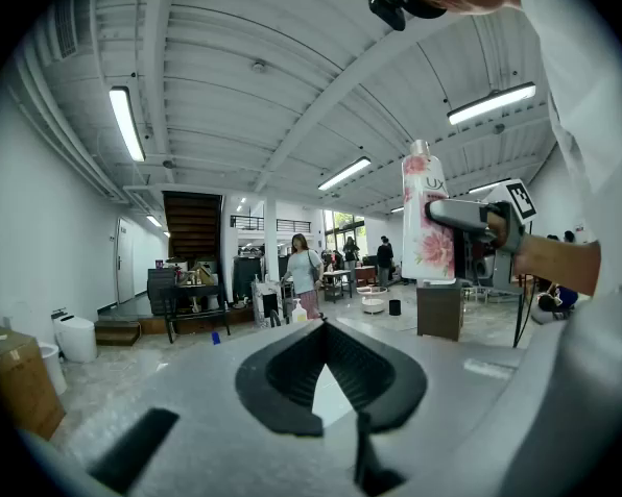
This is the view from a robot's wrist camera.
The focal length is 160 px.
Estimate how far from the lens pixel column 333, row 307 is. Reply in plain English.
Answer:
The camera is 351 cm from pixel column 333, row 307.
How far away from the viewer does pixel column 334, row 220 sit? Reply in plain English.
Answer:
558 cm.
Give me the range from the camera to pixel column 217, row 197. Reply in plain English.
Answer:
I'd estimate 331 cm.
I want to know how far pixel column 348, row 314 is from the camera. Reply in plain English.
Answer:
Roughly 301 cm.
Checking: how far is pixel column 353, row 178 from my camera right now? Reply in plain English.
Answer:
Approximately 332 cm.
For this image, determine the depth of pixel column 414, row 215. Reply in plain English.
Answer:
17 cm, roughly.
how far pixel column 334, row 220 from pixel column 238, row 170
Reply in plain English.
Answer:
The distance is about 371 cm.
From this vantage point, how far off is pixel column 238, row 170? Reply in plain English.
Answer:
It's about 266 cm away.
